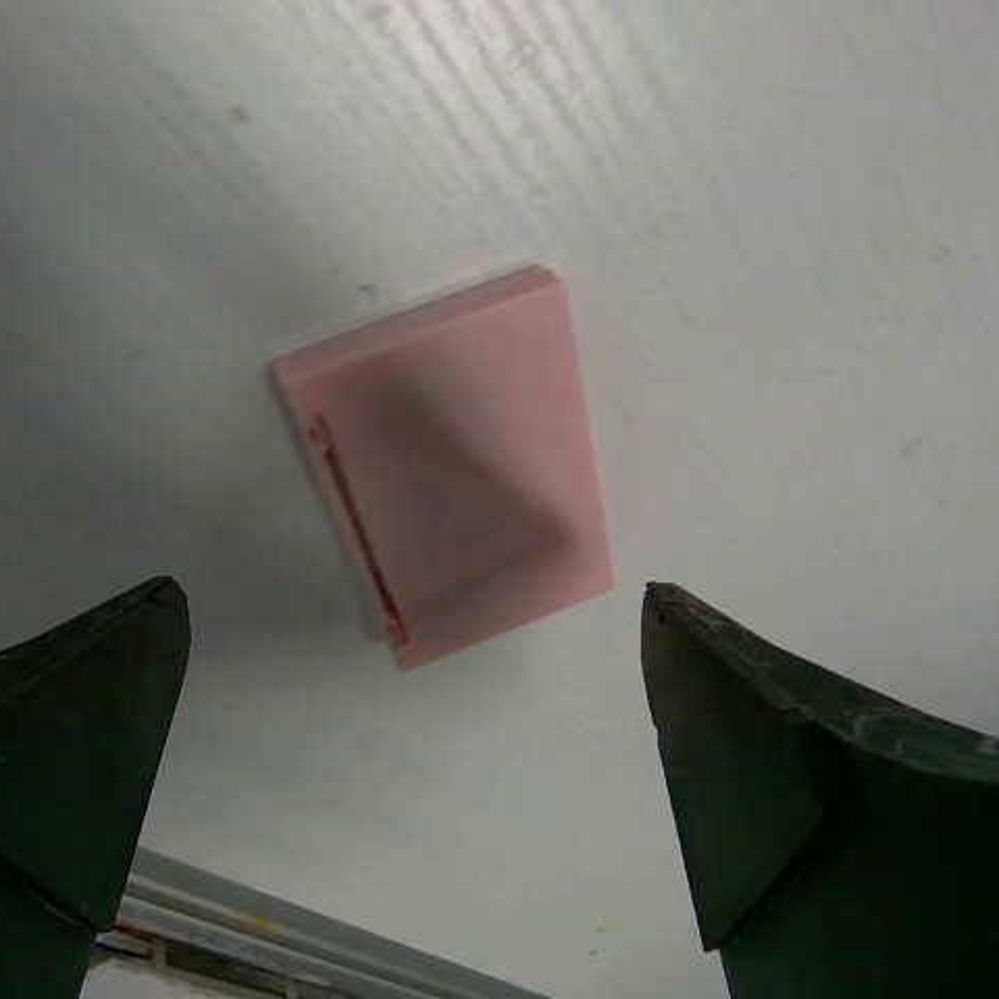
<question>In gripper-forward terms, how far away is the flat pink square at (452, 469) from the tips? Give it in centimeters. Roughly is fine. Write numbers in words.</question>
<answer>Two centimetres</answer>
